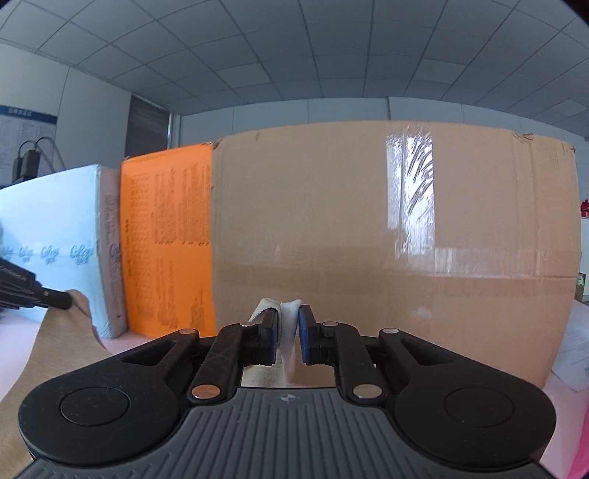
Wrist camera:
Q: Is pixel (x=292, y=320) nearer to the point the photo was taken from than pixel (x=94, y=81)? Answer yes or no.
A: yes
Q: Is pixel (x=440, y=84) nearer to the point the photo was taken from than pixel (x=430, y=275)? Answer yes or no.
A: no
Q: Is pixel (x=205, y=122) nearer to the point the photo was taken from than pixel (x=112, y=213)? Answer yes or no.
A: no
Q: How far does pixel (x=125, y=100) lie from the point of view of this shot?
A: It's roughly 8.9 feet from the lens.
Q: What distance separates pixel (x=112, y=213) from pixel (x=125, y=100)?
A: The distance is about 11.3 feet.
